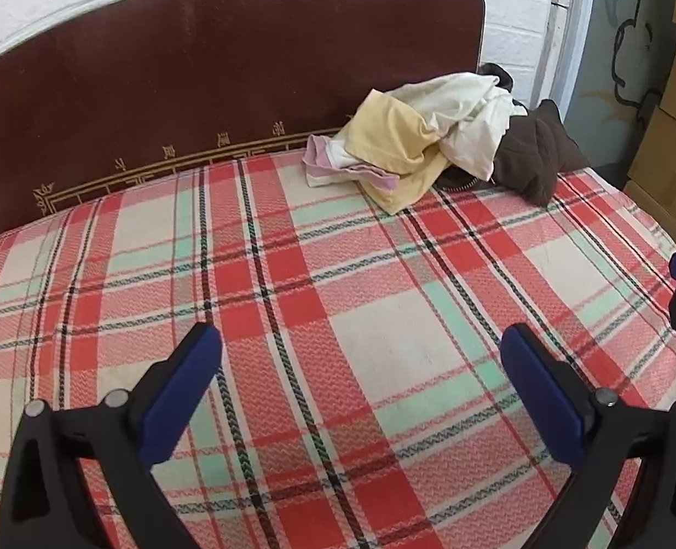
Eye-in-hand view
Seen from the camera, the point at (134, 218) lies at a depth of 33.4 centimeters.
The distance between the lens and the point at (217, 289) is 28.0 centimeters.
Straight-line distance, the dark brown jacket located at (532, 156) to the dark brown headboard located at (209, 80): 39.7 centimeters.
The dark brown headboard located at (209, 80) is at a depth of 33.5 centimeters.
Looking at the dark brown jacket located at (532, 156) and the point at (438, 438), the camera sits closer to the point at (438, 438).
Of the pair the point at (518, 340) and the point at (166, 468), the one farther out is the point at (166, 468).
The distance of the point at (217, 289) from the point at (438, 438) is about 21.1 centimeters.
